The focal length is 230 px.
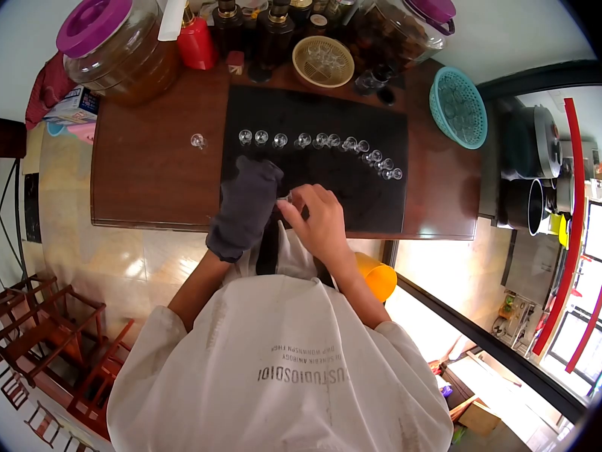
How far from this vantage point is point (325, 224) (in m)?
0.318

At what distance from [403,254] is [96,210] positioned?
6.132 ft

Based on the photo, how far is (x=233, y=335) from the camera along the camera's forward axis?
0.788 feet

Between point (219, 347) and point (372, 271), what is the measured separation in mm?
1158

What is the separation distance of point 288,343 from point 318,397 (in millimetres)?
74

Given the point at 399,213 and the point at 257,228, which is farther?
the point at 399,213

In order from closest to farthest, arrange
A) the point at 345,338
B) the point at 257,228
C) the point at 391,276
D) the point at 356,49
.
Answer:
the point at 345,338
the point at 257,228
the point at 356,49
the point at 391,276

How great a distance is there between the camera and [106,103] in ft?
1.371

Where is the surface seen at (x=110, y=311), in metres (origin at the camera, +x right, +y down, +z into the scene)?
(-1.353, 0.628, 1.159)

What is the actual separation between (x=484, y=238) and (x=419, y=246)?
810mm

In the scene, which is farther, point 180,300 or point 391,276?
point 391,276

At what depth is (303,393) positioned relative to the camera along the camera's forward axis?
18.1cm

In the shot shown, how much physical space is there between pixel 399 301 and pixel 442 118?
1.373 metres

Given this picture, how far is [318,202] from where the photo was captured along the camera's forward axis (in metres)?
0.317

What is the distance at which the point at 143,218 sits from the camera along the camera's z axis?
0.507 meters

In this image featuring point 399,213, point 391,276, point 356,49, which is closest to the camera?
point 356,49

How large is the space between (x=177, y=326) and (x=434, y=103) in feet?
2.804

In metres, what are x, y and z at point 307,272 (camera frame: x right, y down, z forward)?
(0.012, 0.077, 0.383)

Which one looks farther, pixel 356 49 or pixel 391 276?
pixel 391 276

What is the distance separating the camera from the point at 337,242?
330 millimetres

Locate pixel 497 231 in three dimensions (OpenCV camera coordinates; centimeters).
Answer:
(194.3, 5.4, 166.2)

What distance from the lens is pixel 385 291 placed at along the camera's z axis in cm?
123.8

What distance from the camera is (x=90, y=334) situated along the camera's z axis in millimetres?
1012
